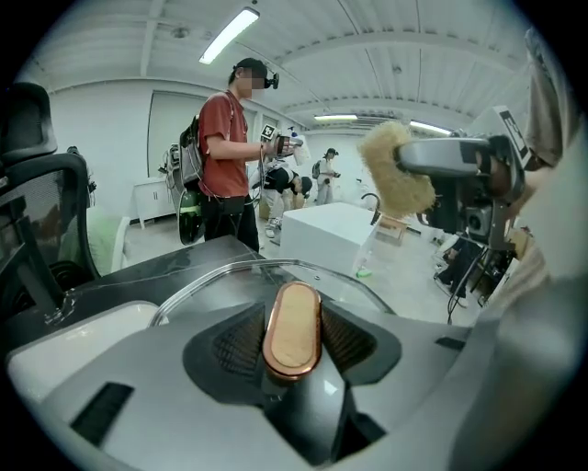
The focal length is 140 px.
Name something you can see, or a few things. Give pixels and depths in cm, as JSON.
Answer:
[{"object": "scrubber", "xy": [398, 171], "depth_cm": 9.8}]

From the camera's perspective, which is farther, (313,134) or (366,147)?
(313,134)

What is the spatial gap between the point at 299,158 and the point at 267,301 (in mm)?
688

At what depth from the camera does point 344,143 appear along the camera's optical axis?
362.8cm

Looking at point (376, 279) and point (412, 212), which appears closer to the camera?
point (412, 212)

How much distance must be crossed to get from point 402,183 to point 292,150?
0.650 metres

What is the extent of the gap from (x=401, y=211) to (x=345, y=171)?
4528mm

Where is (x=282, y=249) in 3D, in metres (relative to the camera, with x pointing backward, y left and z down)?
(-1.320, 0.095, 0.151)

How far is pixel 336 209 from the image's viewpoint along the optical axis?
160.3 cm

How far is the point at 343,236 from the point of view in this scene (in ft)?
2.969

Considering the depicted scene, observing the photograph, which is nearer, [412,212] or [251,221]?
[412,212]

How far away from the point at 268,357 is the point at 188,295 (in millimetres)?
149

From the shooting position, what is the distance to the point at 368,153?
0.108 metres

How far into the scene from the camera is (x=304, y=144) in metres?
0.640

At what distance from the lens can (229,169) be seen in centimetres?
65.1

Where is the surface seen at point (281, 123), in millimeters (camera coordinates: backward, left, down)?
(-3386, 311, -3206)

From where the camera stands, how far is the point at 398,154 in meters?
0.091

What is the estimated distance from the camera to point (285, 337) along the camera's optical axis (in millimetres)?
84
